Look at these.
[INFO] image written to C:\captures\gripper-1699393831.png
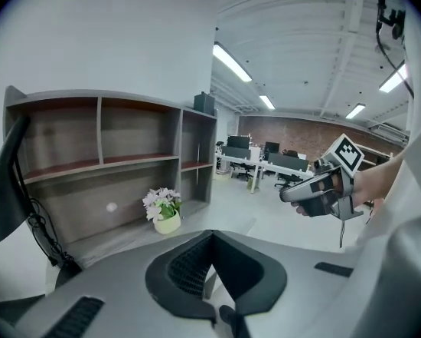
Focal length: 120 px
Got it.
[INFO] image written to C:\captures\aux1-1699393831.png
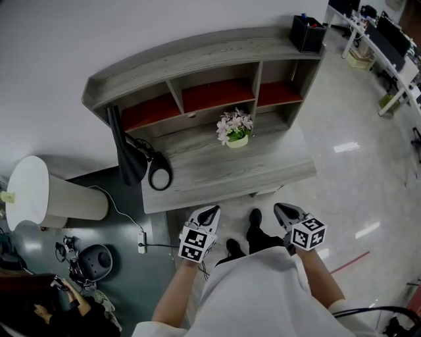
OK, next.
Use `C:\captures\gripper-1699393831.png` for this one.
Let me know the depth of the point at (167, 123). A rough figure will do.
around 0.5 m
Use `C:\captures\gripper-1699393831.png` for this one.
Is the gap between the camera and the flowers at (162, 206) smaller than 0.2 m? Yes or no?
no
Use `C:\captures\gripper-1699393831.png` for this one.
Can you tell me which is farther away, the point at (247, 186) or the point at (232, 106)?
the point at (232, 106)
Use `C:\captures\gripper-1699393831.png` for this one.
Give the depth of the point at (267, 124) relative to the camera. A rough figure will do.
around 4.6 m
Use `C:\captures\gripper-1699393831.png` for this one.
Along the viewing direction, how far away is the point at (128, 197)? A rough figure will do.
around 0.5 m
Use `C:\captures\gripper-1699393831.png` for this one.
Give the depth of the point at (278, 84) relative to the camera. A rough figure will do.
around 2.5 m
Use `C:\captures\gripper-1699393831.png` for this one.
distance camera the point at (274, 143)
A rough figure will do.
around 4.2 m
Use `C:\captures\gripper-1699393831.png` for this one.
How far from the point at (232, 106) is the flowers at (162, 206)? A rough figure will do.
around 4.9 m
